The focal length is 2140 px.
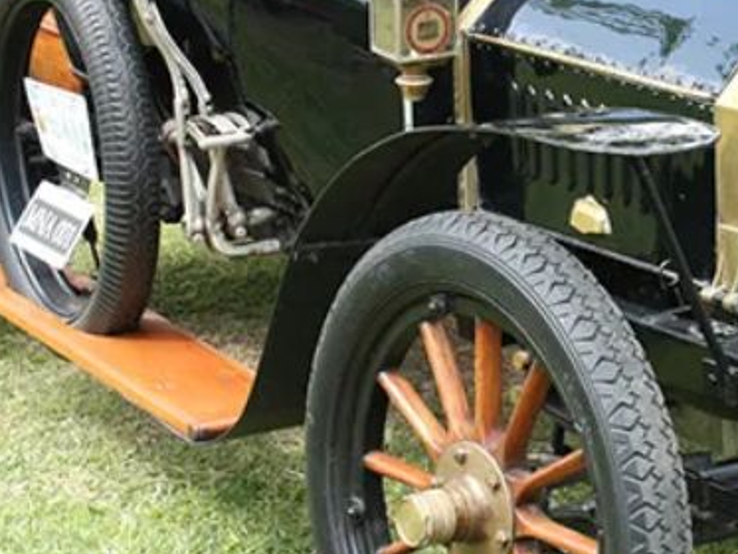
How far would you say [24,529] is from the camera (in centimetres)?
393

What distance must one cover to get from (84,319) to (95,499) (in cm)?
39

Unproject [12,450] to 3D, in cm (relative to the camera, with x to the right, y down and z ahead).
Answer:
(-70, 34, 436)

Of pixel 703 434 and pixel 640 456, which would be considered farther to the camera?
pixel 703 434

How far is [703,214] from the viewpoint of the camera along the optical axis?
3.14 m

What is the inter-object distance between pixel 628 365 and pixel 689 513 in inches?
9.5

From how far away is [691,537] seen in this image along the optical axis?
109 inches

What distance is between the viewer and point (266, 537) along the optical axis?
3.82 metres

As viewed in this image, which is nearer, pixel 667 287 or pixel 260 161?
pixel 667 287

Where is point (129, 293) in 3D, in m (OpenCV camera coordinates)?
(-0.45, 0.03, 4.13)

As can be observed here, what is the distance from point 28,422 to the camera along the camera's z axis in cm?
452

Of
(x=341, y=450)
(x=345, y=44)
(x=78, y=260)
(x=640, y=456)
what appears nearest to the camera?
(x=640, y=456)

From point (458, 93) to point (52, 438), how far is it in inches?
51.4

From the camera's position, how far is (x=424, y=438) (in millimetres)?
3055

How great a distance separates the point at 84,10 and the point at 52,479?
35.4 inches

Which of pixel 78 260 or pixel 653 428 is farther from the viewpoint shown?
pixel 78 260

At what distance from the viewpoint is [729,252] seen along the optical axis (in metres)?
3.05

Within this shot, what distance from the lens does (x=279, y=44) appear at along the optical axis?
393 centimetres

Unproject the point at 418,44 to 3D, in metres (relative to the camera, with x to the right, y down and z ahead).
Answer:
(0.08, -0.38, 3.46)

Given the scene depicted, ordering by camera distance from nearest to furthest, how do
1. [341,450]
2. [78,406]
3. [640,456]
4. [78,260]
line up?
[640,456] → [341,450] → [78,406] → [78,260]

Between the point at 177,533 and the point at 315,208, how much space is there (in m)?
0.88

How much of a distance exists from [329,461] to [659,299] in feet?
1.86

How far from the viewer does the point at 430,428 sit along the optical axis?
3.03 m
